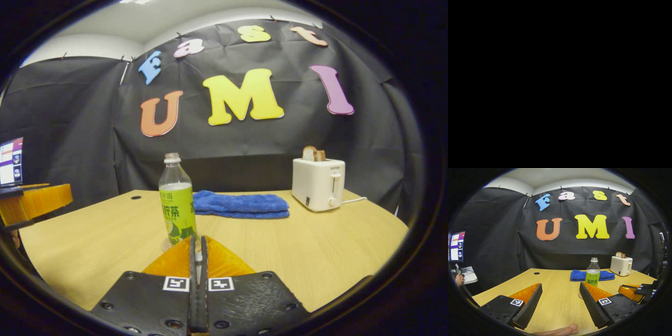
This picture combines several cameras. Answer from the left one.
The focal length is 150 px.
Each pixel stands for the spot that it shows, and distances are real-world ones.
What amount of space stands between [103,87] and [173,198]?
1.336 meters

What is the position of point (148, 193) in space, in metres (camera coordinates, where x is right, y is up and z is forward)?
(-0.410, -0.158, 0.729)

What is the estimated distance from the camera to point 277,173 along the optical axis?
617 mm

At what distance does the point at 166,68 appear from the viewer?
782mm

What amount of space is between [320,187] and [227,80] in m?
0.694

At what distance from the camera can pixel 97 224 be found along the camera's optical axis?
1.041 feet

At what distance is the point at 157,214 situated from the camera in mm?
436

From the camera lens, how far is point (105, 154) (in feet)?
2.671

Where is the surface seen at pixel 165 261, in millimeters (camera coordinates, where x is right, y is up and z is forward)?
(-40, -79, 83)

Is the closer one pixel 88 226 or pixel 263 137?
pixel 88 226

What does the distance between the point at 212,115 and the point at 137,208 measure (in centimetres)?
58.2

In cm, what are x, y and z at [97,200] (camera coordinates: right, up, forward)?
(-85.3, -25.2, 72.6)

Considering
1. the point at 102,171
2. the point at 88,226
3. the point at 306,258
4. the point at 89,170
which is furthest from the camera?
the point at 102,171

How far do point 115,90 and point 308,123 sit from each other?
1.418 m

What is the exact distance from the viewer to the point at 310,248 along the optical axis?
21.5 centimetres

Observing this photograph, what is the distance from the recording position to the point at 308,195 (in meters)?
0.397

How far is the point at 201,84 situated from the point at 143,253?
0.868 metres

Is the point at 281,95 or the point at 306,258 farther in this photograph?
the point at 281,95

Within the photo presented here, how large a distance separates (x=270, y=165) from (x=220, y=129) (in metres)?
0.290

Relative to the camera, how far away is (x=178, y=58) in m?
0.748

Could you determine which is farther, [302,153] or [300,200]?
[302,153]

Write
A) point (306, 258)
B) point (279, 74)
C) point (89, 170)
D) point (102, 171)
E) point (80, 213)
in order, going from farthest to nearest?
1. point (102, 171)
2. point (89, 170)
3. point (279, 74)
4. point (80, 213)
5. point (306, 258)

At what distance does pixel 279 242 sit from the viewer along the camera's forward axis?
10.29 inches
